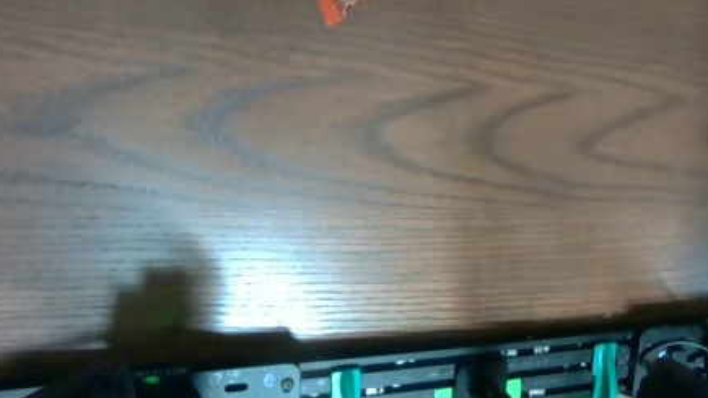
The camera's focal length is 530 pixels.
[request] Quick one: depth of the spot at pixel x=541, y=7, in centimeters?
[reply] ~40.3 cm.
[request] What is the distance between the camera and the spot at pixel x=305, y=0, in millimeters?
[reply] ~364 mm.
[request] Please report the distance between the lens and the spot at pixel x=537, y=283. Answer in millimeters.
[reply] ~446 mm.
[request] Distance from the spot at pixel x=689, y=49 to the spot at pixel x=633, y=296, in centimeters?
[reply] ~22.6 cm.
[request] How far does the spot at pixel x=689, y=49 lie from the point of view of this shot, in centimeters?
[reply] ~44.1 cm.
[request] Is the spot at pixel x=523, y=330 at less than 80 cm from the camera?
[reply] Yes.
